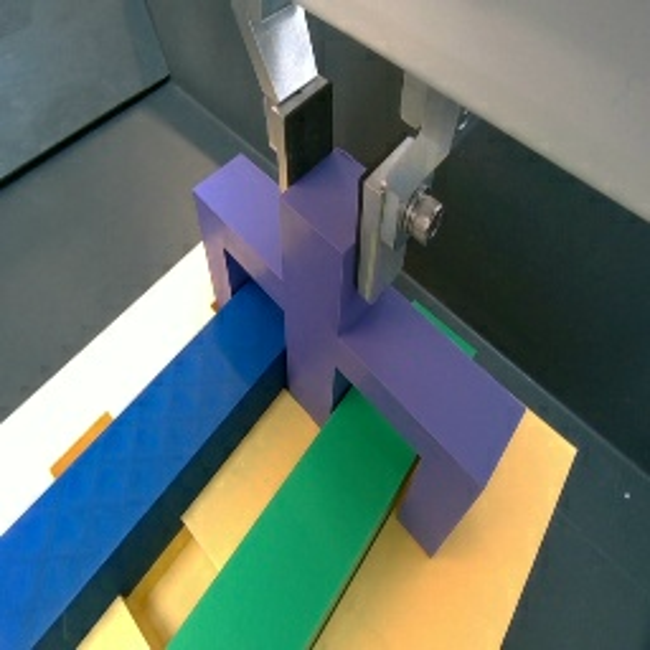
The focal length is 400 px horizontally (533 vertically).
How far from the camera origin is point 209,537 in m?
0.182

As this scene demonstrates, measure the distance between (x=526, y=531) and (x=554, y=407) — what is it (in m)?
0.114

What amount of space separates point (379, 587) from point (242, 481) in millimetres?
73

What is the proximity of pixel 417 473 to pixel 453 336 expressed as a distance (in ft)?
0.201

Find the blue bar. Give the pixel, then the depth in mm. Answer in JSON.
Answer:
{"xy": [153, 460], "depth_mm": 170}

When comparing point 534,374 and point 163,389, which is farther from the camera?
point 534,374

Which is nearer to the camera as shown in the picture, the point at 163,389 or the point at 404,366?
the point at 404,366

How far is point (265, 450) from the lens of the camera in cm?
19.9

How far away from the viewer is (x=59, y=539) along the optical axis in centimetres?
15.5

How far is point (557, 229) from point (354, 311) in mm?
160

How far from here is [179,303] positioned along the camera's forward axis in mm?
240

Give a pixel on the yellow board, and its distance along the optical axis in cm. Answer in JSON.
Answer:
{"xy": [544, 511], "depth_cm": 18.9}

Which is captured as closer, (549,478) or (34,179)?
(549,478)

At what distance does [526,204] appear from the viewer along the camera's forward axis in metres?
0.247

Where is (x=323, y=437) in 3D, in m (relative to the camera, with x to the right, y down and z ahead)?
(0.003, 0.037, 0.172)

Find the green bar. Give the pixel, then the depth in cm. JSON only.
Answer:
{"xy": [305, 547], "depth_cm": 15.3}

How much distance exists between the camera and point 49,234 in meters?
0.339

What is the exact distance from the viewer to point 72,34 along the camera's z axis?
394 mm

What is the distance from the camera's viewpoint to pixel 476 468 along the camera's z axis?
0.138 meters

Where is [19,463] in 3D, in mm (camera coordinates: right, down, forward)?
(-148, 52, 195)
